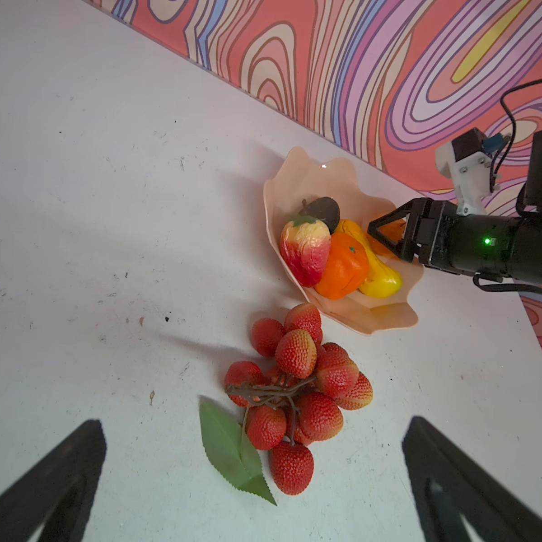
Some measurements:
Query: From the camera's view, does the long yellow fruit seen at <383, 283> sit to the right or to the left of the red-yellow tapered fruit seen at <290, 458>?
Result: Right.
Query: which direction in depth does the long yellow fruit seen at <383, 283> travel to get to the red-yellow tapered fruit seen at <290, 458>: farther from the camera or closer to it?
Result: Closer.
Query: I'm curious, is the red-yellow tapered fruit seen at <290, 458> wider than 0.02 m?
Result: Yes.
Query: Assuming the long yellow fruit seen at <383, 283> stays put, should the red-yellow tapered fruit seen at <290, 458> be carried down or up in the picture to reach it?
Result: Up.
